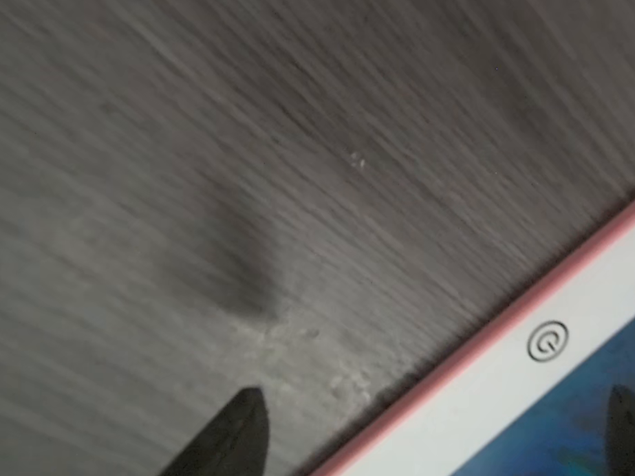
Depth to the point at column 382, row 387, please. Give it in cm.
Roughly 13.1 cm
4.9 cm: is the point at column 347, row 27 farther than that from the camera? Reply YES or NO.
YES
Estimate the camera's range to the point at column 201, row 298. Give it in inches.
Roughly 4.5 in
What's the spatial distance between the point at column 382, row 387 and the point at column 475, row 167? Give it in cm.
Roughly 6.2 cm
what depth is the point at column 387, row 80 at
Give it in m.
Roughly 0.096 m
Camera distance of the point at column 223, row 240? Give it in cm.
Roughly 10.9 cm
